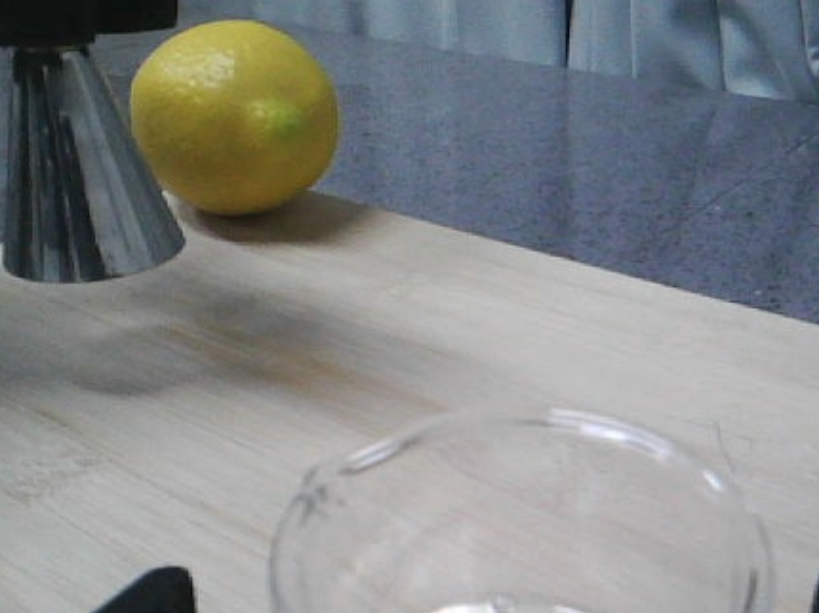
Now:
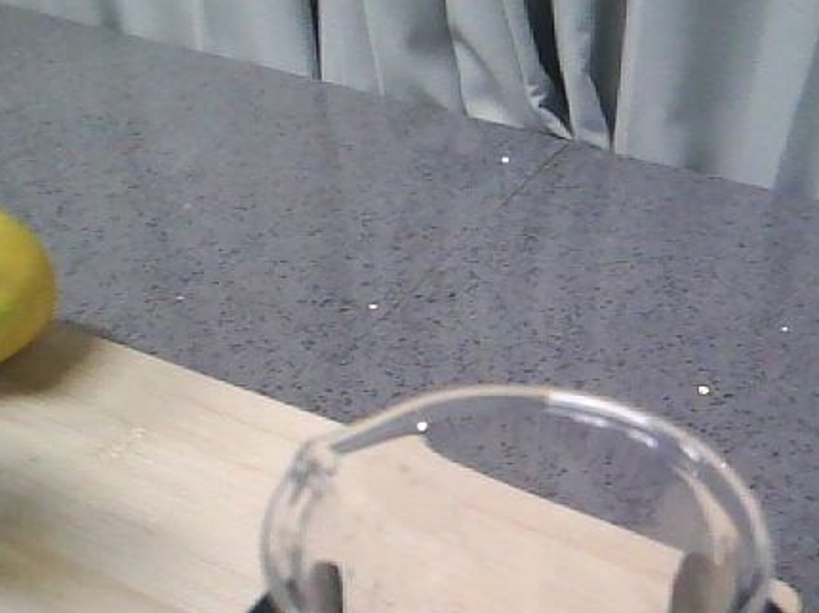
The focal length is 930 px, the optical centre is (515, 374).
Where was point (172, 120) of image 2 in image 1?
[421, 91]
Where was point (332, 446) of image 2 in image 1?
moved
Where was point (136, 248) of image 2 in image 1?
[393, 170]
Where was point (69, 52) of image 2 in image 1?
[319, 49]
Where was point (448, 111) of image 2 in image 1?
[707, 88]
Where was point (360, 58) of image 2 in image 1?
[615, 39]
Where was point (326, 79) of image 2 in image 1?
[573, 66]
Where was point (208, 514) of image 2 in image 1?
[512, 347]
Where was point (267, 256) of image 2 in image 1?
[532, 181]
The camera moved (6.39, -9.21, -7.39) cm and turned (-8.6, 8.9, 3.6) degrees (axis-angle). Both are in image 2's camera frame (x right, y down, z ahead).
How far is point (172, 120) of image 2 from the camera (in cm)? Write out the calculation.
Match in image 1: (421, 91)
Lens distortion: small
With the camera's turn undone = (421, 91) rotated by (8.6, -8.9, -3.6) degrees = (237, -70)
Parallax in y = -70 − 120 = -190 px
Pixels from centre = -70 − 374 = -444 px
Depth = (focal length × move down − pixels from centre × move ahead) / parallax = (930 × (-9.21) − (-444) × (-7.39)) / (-190) = (-8565.3 − 3281.16) / (-190) = -11846.46 / (-190) = 62.3 cm
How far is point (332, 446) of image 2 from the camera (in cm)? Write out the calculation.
Match in image 1: it moved, so can't triangulate
Depth ≈ 9.8 cm
